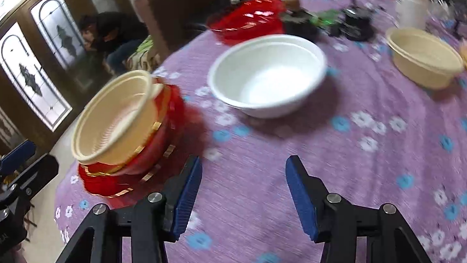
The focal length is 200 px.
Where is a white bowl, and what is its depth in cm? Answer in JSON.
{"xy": [267, 75], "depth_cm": 29.6}
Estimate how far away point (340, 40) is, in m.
0.327
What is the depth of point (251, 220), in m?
0.166
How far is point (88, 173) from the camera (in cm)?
16.7
